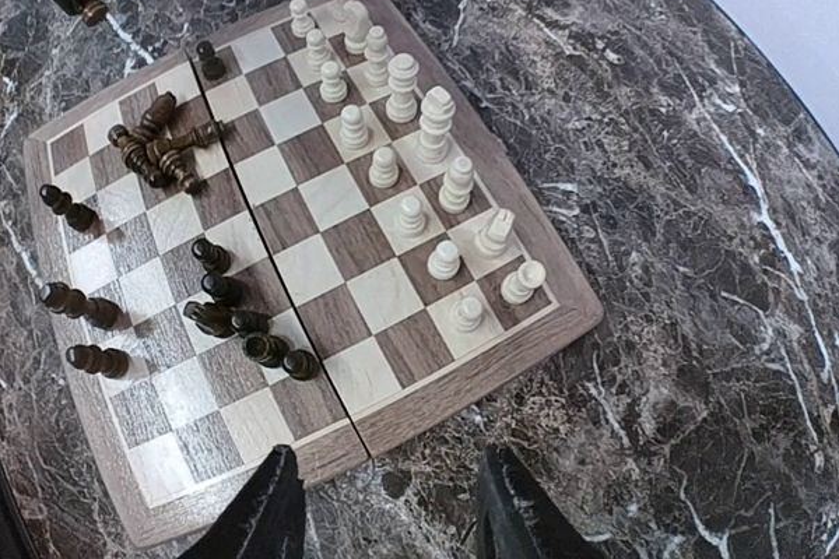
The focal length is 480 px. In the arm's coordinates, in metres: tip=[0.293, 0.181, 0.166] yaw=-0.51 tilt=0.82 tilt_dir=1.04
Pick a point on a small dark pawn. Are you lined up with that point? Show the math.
Small dark pawn: pixel (207, 252)
Spot straight below the gripper: (386, 433)
Gap right in the image: about -0.087 m
Gap up in the image: about 0.084 m
Image right, in the arm's axes = (cos(yaw), sin(yaw)) = (cos(-0.51), sin(-0.51)) = (0.873, -0.488)
Image up, in the arm's axes = (-sin(yaw), cos(yaw)) = (0.488, 0.873)
Move = gap right * image right + gap up * image up = -0.087 * (0.873, -0.488) + 0.084 * (0.488, 0.873) = (-0.035, 0.116) m
Goal = tip + move = (0.293, 0.181) + (-0.035, 0.116) = (0.258, 0.297) m
Distance to move = sqrt((-0.035)^2 + 0.116^2) = 0.121 m
Lined up (within 0.02 m)? 0.121 >= 0.02, so no
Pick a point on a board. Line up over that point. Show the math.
Board: pixel (179, 432)
Spot straight below the gripper: (386, 433)
Gap right in the image: about -0.105 m
Gap up in the image: about -0.006 m
Image right, in the arm's axes = (cos(yaw), sin(yaw)) = (cos(-0.51), sin(-0.51)) = (0.873, -0.488)
Image up, in the arm's axes = (-sin(yaw), cos(yaw)) = (0.488, 0.873)
Move = gap right * image right + gap up * image up = -0.105 * (0.873, -0.488) + (-0.006) * (0.488, 0.873) = (-0.095, 0.046) m
Goal = tip + move = (0.293, 0.181) + (-0.095, 0.046) = (0.198, 0.227) m
Distance to move = sqrt((-0.095)^2 + 0.046^2) = 0.106 m
Lined up before the move (within 0.02 m)? 0.106 >= 0.02, so no
